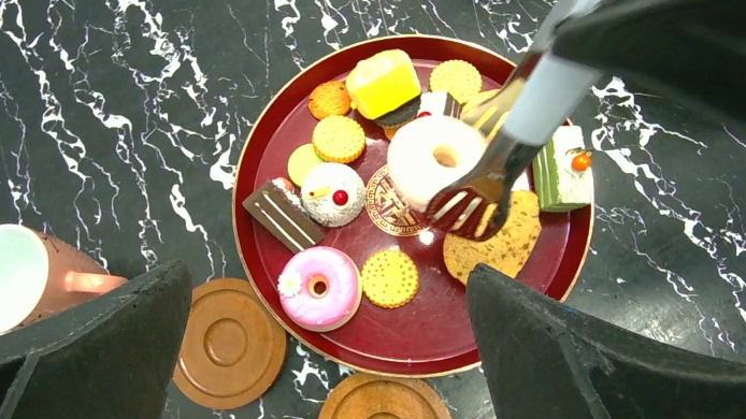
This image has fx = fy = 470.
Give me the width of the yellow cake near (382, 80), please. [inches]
2.3

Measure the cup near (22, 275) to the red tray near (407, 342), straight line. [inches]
12.1

